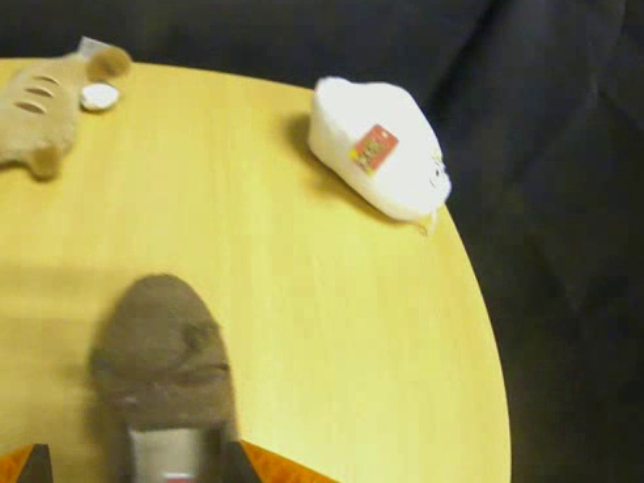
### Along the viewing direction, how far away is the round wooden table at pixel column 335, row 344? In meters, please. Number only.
0.372

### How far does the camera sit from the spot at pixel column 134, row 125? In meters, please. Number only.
0.467

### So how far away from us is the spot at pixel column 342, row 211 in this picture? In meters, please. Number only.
0.492

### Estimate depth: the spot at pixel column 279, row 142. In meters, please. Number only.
0.540

